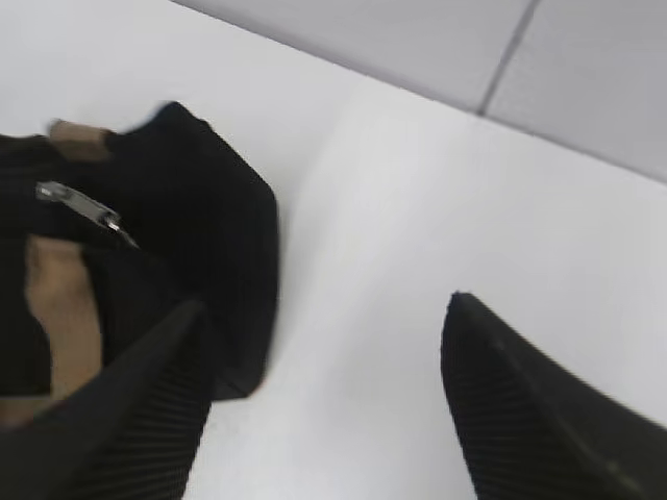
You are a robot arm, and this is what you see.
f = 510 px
The distance between the camera and the zipper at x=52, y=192 comes out to 0.212m.
Aiming the tool tip at the zipper without moving forward requires 0.112m left and 0.000m up.
